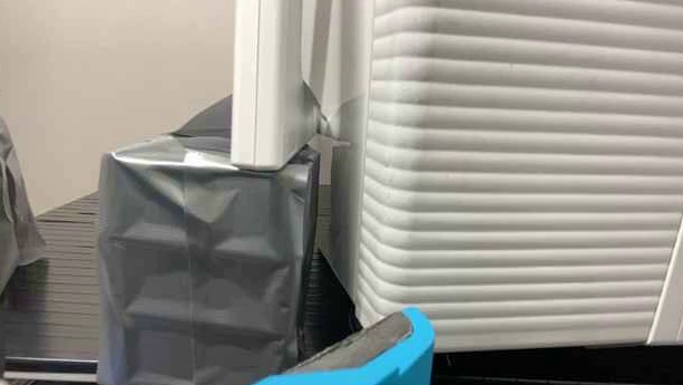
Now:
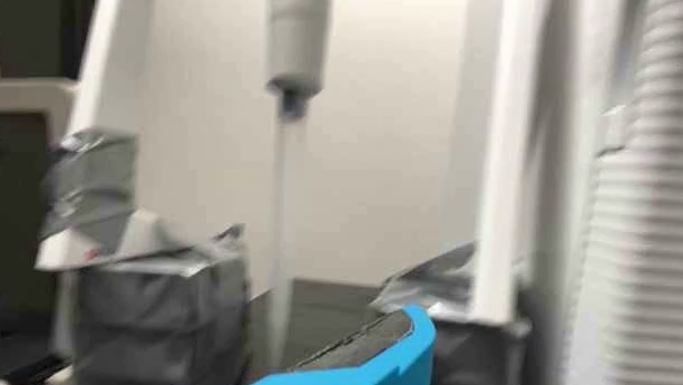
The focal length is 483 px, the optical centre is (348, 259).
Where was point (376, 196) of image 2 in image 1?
[220, 76]
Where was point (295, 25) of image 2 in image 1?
out of view
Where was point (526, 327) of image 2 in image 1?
[308, 173]
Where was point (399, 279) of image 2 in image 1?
[173, 135]
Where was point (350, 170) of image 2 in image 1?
[185, 43]
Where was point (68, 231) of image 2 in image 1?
out of view
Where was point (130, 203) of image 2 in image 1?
out of view
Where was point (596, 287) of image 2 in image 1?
[381, 109]
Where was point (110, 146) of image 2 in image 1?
out of view
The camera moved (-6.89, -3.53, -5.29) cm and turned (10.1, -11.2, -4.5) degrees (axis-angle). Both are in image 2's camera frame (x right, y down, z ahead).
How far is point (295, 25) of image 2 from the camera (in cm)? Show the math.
Same point in image 1: out of view, so can't triangulate
Depth by eye ≈ 27.9 cm
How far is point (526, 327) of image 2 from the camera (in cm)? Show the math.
Same point in image 1: (308, 173)
Lens distortion: small
Corrected for the turn = (308, 173) rotated by (-10.1, 11.2, 4.5) degrees = (406, 260)
Disparity in x = 406 − 526 = -120 px
Pixels from centre = 406 − 348 = 58 px
Depth = (focal length × move right − pixels from centre × move ahead) ÷ disparity = (483 × (-6.89) − 58 × (-5.29)) ÷ (-120) = (-3327.87 − (-306.82)) ÷ (-120) = -3021.05 ÷ (-120) = 25.2 cm
